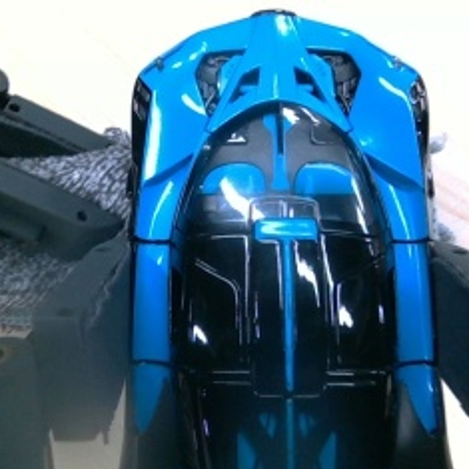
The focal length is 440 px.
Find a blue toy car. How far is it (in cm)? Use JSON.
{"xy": [286, 384], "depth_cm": 7.6}
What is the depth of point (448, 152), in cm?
22.3
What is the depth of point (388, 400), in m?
0.078
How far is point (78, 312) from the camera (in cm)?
6.1
